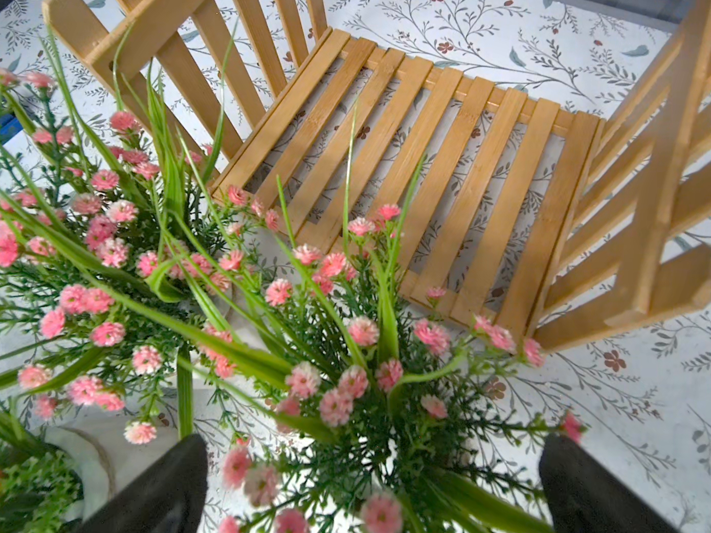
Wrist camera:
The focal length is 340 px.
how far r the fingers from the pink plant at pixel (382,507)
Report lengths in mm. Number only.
11
